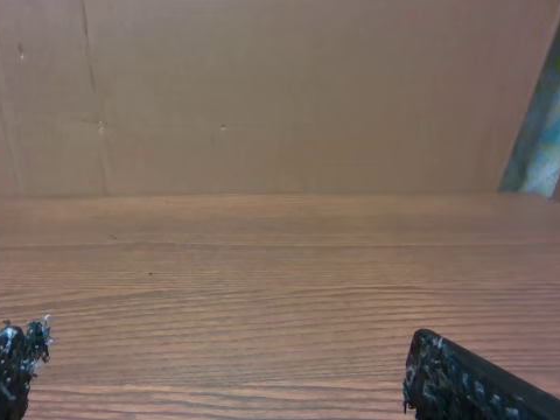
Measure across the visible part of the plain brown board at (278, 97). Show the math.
Physical size ≈ 66.3 cm
Edges: (99, 97), (529, 97)
Size in pixels = 529 − 99 = 430 px
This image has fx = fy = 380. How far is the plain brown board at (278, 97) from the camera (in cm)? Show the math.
Depth = focal length × physical size / size in pixels = 380 × 66.3 / 430 = 58.6 cm
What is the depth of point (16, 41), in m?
0.539
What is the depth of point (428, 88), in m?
0.576
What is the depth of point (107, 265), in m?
0.452
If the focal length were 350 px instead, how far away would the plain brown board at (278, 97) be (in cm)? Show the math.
Depth = focal length × physical size / size in pixels = 350 × 66.3 / 430 = 54.0 cm
